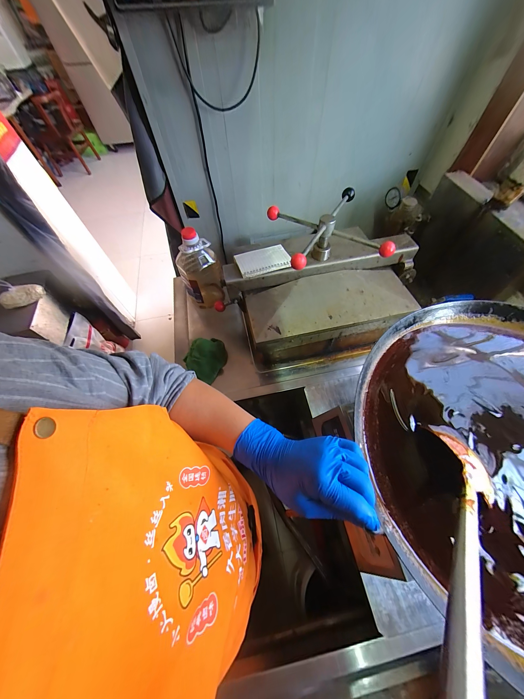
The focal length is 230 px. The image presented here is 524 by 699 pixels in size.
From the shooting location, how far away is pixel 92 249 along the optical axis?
184.7cm

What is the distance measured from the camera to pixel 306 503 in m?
0.247

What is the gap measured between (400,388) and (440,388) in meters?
0.063

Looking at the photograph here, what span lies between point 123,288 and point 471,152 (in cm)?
234.3

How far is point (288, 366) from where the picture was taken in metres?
0.716

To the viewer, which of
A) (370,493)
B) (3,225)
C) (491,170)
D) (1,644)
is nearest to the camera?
(1,644)

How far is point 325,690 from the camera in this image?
0.403m

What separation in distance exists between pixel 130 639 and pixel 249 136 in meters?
1.001

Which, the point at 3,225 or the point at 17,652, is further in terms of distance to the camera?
the point at 3,225

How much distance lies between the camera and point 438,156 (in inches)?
30.81

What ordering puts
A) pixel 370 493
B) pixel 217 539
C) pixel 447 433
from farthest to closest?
pixel 447 433 > pixel 217 539 > pixel 370 493

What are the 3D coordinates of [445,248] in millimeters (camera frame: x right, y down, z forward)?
(627, -344, 780)

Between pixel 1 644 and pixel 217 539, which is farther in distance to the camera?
pixel 217 539

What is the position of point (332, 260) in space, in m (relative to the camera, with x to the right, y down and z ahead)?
(0.193, -0.247, 0.630)

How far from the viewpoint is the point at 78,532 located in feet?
0.495

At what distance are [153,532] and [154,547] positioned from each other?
11mm

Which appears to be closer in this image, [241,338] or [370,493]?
[370,493]

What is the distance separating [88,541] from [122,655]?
72mm

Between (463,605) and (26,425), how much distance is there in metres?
0.337

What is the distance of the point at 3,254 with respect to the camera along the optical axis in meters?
1.204

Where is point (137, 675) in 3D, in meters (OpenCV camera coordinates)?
(-0.081, 0.211, 0.148)

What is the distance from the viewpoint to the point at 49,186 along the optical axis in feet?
4.899

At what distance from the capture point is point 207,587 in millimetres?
225
